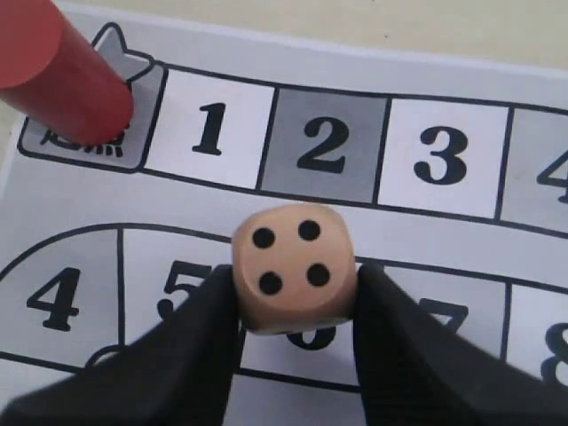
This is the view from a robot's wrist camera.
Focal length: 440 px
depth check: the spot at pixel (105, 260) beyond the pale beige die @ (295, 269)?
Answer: yes
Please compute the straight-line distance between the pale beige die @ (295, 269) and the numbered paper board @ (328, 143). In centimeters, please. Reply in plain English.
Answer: Between the pale beige die @ (295, 269) and the numbered paper board @ (328, 143), the distance is 8.0 cm.
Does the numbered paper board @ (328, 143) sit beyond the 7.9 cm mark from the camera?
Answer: yes
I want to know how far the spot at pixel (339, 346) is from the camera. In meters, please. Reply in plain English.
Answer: Measured from the camera, the spot at pixel (339, 346) is 0.158 m away.
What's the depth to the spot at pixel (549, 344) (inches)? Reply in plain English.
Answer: The distance between the lens and the spot at pixel (549, 344) is 6.1 in.
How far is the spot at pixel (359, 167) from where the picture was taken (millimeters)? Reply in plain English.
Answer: In this image, the depth of the spot at pixel (359, 167) is roughly 172 mm.
